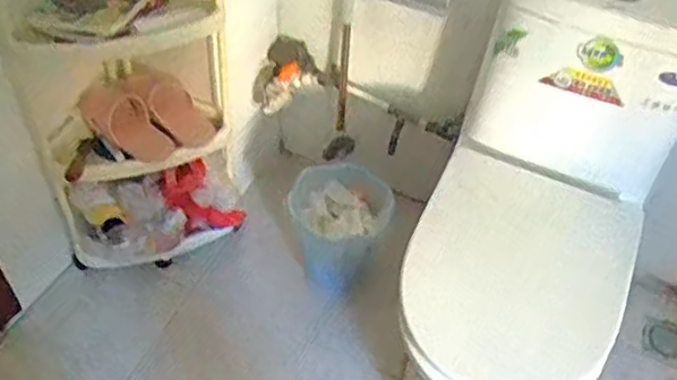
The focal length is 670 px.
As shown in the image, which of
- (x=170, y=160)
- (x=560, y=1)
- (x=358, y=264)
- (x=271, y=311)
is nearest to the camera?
(x=560, y=1)

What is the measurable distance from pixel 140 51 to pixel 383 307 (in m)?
0.74

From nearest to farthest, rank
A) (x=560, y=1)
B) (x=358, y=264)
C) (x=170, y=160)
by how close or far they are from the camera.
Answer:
(x=560, y=1), (x=170, y=160), (x=358, y=264)

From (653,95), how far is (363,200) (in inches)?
25.39

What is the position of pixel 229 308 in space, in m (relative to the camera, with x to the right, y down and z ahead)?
(-0.264, 0.286, 1.619)

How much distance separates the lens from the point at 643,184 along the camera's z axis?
1.35 meters

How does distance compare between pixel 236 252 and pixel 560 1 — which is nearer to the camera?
pixel 560 1

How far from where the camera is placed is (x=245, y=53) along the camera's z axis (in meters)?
1.55

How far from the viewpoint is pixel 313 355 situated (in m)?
1.51

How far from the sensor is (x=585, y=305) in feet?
3.68

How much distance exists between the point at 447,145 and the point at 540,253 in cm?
48.3

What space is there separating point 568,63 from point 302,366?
34.19 inches

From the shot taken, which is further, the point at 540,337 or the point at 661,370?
the point at 661,370

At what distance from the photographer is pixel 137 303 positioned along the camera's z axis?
1539 mm

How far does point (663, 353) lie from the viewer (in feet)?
5.07

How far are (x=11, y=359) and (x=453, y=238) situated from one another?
35.82 inches

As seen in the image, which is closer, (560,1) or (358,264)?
(560,1)

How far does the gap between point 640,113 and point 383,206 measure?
1.898 ft

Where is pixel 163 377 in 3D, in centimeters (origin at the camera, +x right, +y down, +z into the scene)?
(-39.1, 41.9, 149.4)

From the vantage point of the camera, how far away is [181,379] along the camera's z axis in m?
1.50

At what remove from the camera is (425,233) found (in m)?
1.14

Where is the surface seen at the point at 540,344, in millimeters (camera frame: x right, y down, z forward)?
(333, 255, 1101)

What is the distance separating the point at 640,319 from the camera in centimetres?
156.7
